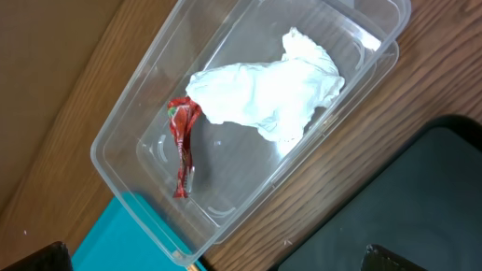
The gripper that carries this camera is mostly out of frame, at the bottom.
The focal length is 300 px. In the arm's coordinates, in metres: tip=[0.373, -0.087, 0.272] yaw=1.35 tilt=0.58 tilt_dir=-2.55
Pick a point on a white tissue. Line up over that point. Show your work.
White tissue: at (264, 96)
Spot straight below the gripper: (320, 169)
Error right in the image ≈ -0.057 m
Error up in the image ≈ 0.082 m
Image right, in the arm's axes = (cos(yaw), sin(yaw)) = (cos(1.35), sin(1.35)) = (0.219, 0.976)
Image up, in the arm's axes = (-sin(yaw), cos(yaw)) = (-0.976, 0.219)
Move = error right · image right + error up · image up = -0.057 · (0.219, 0.976) + 0.082 · (-0.976, 0.219) = (-0.093, -0.038) m
Target = tip + move = (0.373, -0.087) + (-0.093, -0.038) = (0.280, -0.125) m
Length of the move = √((-0.093)² + (-0.038)²) = 0.100 m
Already lined up (within 0.02 m)? 0.100 ≥ 0.02, so no
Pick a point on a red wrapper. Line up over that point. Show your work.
Red wrapper: at (185, 111)
Spot straight below the gripper: (320, 169)
Error right in the image ≈ -0.167 m
Error up in the image ≈ 0.069 m
Image right, in the arm's axes = (cos(yaw), sin(yaw)) = (cos(1.35), sin(1.35)) = (0.219, 0.976)
Image up, in the arm's axes = (-sin(yaw), cos(yaw)) = (-0.976, 0.219)
Move = error right · image right + error up · image up = -0.167 · (0.219, 0.976) + 0.069 · (-0.976, 0.219) = (-0.104, -0.148) m
Target = tip + move = (0.373, -0.087) + (-0.104, -0.148) = (0.269, -0.235) m
Length of the move = √((-0.104)² + (-0.148)²) = 0.181 m
Already lined up (within 0.02 m)? 0.181 ≥ 0.02, so no
